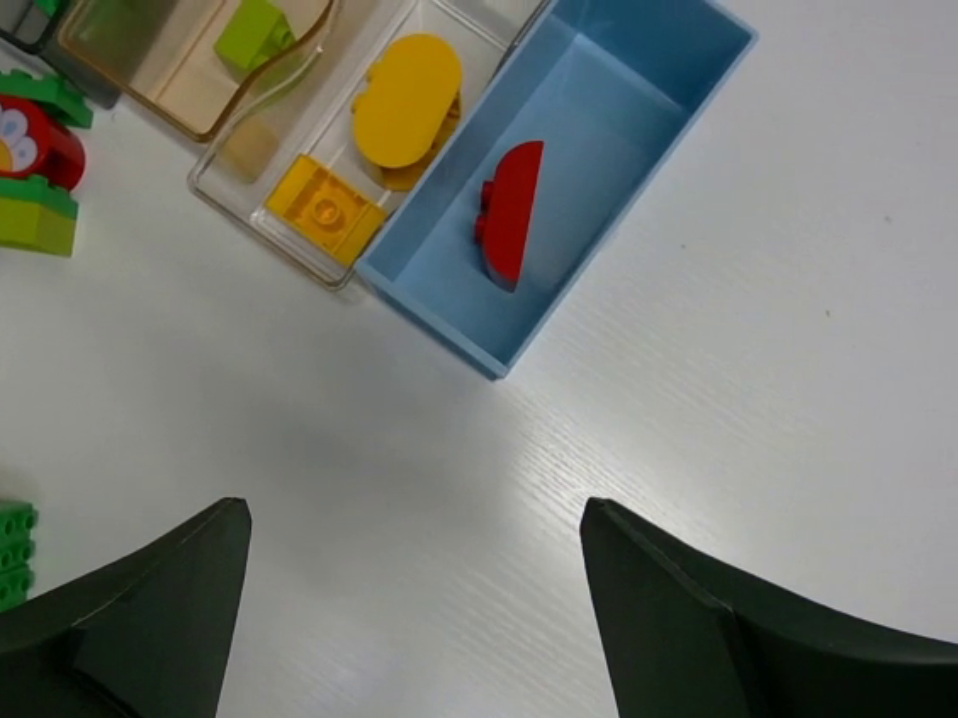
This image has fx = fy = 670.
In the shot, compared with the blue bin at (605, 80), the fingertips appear lower.
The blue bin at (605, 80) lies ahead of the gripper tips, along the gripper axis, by 25.3 cm.
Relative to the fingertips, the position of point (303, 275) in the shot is higher.
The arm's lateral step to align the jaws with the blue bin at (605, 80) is 9.2 cm right.
